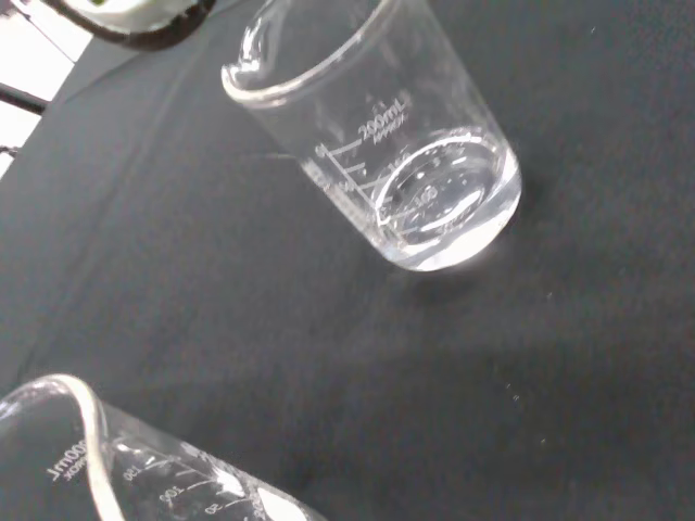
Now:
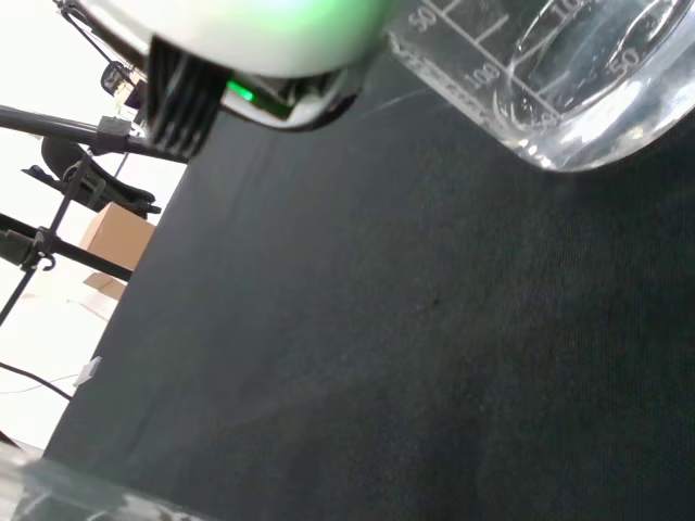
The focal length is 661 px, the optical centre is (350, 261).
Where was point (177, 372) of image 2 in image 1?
[53, 337]
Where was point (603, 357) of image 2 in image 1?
[411, 384]
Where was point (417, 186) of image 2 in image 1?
[299, 239]
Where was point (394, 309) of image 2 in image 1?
[279, 328]
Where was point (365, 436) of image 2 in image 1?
[256, 411]
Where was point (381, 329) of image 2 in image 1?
[269, 340]
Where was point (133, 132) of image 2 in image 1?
out of view
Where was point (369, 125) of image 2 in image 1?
[257, 169]
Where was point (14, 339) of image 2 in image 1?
out of view
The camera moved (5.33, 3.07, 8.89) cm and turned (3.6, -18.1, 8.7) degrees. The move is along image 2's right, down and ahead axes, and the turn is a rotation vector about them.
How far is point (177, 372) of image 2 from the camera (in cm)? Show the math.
Match in image 1: (53, 337)
Lens distortion: small
With the camera's turn undone = (53, 337) rotated by (-3.6, 18.1, -8.7) degrees = (293, 398)
Disparity in x = 293 - 177 = 116 px
Pixels from centre = 293 - 350 = -57 px
Depth = (focal length * move right - pixels from centre * move ahead) / disparity = (661 * 5.33 - (-57) * 8.89) / 116 = (3523.13 - (-506.73)) / 116 = 4029.86 / 116 = 34.7 cm
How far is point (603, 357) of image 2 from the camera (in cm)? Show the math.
Match in image 1: (411, 384)
Lens distortion: small
With the camera's turn undone = (411, 384) rotated by (-3.6, 18.1, -8.7) degrees = (662, 412)
Disparity in x = 662 - 603 = 59 px
Pixels from centre = 662 - 350 = 312 px
Depth = (focal length * move right - pixels from centre * move ahead) / disparity = (661 * 5.33 - 312 * 8.89) / 59 = (3523.13 - 2773.68) / 59 = 749.45 / 59 = 12.7 cm
